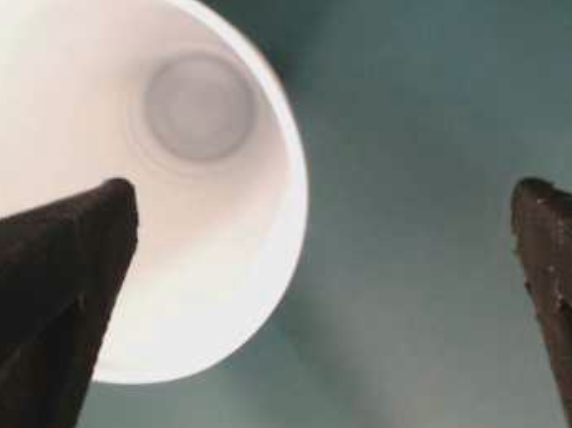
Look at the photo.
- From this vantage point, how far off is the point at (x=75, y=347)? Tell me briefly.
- The point at (x=75, y=347) lies at roughly 111 mm from the camera.
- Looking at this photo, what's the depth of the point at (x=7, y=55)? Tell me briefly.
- The point at (x=7, y=55) is at a depth of 223 mm.
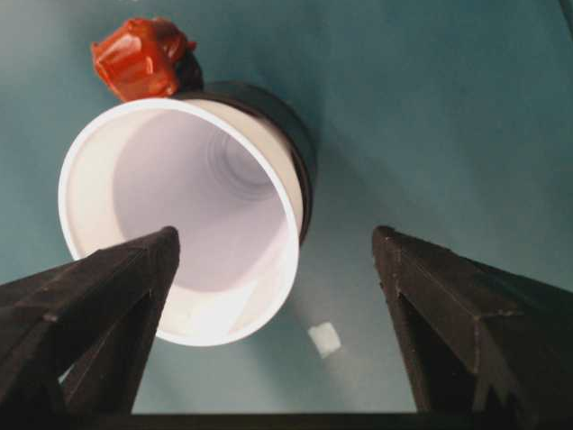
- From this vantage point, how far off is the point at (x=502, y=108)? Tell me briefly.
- The point at (x=502, y=108) lies at roughly 239 mm from the camera.
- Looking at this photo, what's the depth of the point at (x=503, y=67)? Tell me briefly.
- The point at (x=503, y=67) is at a depth of 234 mm.
